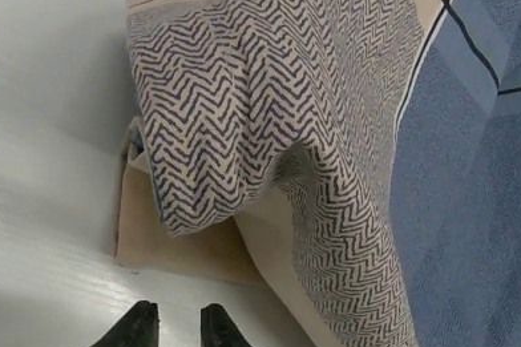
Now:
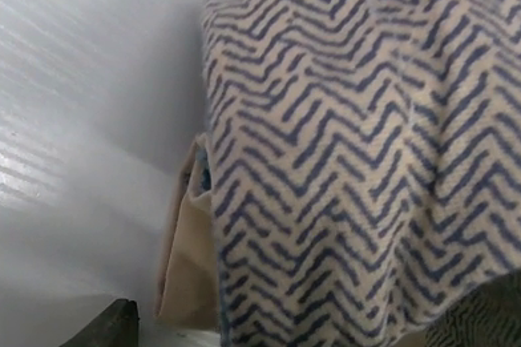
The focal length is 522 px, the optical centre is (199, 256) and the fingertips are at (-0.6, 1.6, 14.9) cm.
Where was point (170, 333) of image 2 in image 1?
[126, 272]
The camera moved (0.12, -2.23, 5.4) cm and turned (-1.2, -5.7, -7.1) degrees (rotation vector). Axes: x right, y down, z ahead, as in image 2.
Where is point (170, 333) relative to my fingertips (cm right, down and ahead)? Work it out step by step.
Same point in image 1: (126, 272)
Lens distortion: small
Corrected for the turn = (126, 272) rotated by (1.2, 5.7, 7.1) degrees = (178, 255)
Disparity in y = 255 - 333 = -78 px
Pixels from centre = 255 - 256 = -1 px
Depth = (focal length * move down - pixels from centre * move ahead) / disparity = (522 * (-2.23) - (-1) * 5.4) / (-78) = (-1164.06 - (-5.4)) / (-78) = -1158.66 / (-78) = 14.9 cm
Right of the camera = (x - centre x) * depth / focal length = (170 - 199) * 14.9 / 522 = -0.8 cm
Down from the camera = (y - centre y) * depth / focal length = (333 - 256) * 14.9 / 522 = 2.2 cm
Offset = (right, down, depth) - fingertips = (-0.8, 2.2, 14.9) - (-0.6, 1.6, 14.9) = (-0.2, 0.6, 0.0) cm
Would the fingertips close on that exact spot? yes
